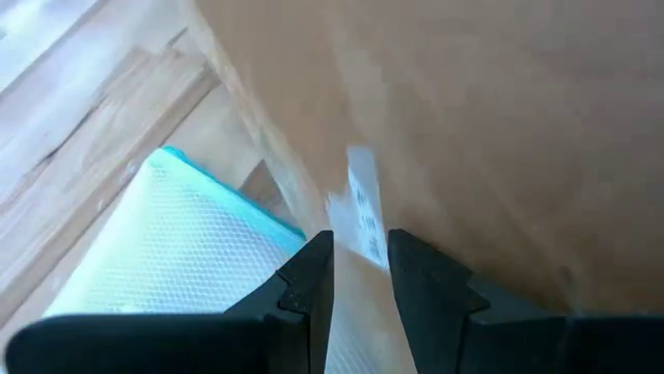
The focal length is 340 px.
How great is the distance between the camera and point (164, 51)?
0.277 metres

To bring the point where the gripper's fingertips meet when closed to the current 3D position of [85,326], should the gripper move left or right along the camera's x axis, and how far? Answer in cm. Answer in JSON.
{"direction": "left", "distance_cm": 3.6}

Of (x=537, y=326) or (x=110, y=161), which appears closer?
(x=537, y=326)

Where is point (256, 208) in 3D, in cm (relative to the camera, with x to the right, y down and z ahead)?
(-5.2, 1.2, 22.5)

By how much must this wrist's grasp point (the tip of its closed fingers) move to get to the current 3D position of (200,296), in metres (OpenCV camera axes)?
(-0.093, 0.047, 0.098)

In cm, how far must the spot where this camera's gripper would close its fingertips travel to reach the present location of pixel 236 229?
13.4

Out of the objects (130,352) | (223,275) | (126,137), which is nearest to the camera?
(130,352)

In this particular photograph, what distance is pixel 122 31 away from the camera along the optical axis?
0.286m

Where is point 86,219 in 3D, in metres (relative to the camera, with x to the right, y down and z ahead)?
(-0.180, 0.021, 0.240)

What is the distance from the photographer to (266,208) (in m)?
0.233

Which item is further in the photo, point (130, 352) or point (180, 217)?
point (180, 217)

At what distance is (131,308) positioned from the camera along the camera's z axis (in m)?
0.210

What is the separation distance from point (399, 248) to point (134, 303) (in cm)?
19.4

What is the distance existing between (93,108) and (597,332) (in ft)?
1.087

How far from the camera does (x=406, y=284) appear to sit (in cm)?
8.9

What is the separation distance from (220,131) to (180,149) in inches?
1.30

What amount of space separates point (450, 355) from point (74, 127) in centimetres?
31.5

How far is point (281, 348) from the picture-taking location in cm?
4.0

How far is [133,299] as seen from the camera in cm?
21.1

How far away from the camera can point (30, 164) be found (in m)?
0.258

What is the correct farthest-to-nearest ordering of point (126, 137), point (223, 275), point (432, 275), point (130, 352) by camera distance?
point (126, 137) > point (223, 275) > point (432, 275) > point (130, 352)

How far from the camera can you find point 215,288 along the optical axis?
208 mm

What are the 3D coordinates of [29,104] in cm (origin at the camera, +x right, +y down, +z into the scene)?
(-25.1, -7.0, 27.3)

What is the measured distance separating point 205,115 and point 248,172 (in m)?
0.059

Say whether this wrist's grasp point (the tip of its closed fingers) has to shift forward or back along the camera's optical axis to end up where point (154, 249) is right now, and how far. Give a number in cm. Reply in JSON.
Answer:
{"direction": "forward", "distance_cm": 11.0}

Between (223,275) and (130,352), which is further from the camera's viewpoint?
(223,275)

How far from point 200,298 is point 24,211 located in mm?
162
